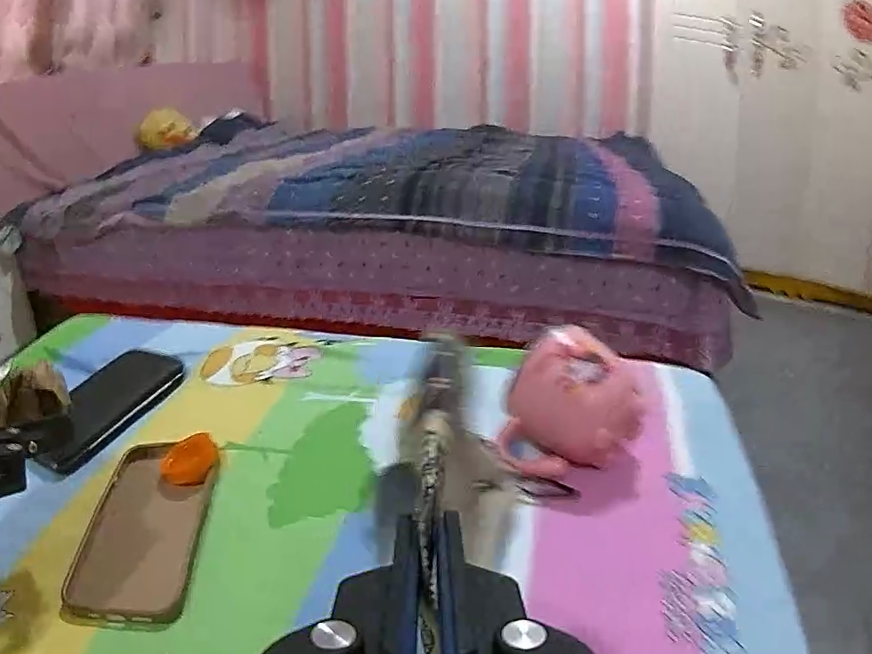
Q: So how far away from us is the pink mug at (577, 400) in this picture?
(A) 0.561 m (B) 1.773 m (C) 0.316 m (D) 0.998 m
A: (C) 0.316 m
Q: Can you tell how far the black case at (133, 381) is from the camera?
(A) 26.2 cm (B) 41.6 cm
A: (B) 41.6 cm
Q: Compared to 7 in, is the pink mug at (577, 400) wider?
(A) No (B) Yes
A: (A) No
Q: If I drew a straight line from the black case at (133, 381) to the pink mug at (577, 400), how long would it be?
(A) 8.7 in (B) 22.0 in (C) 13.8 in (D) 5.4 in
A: (C) 13.8 in
